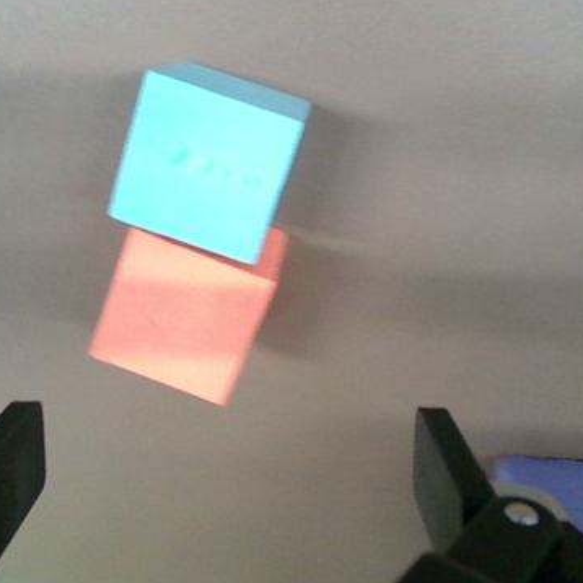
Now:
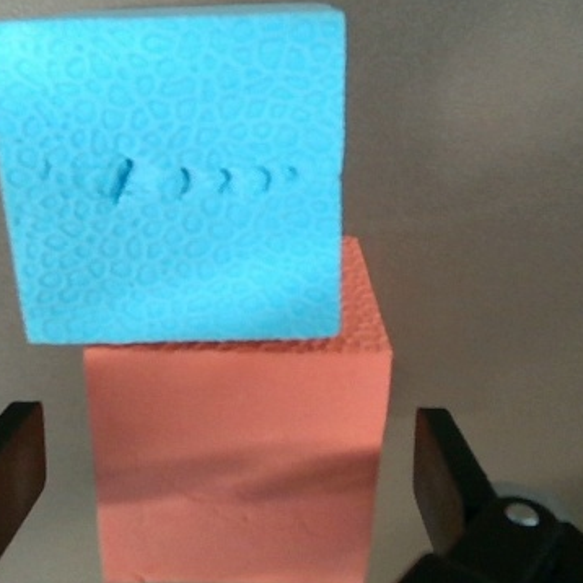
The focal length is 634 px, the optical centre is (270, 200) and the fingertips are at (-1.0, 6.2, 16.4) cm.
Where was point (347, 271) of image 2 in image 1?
[268, 240]
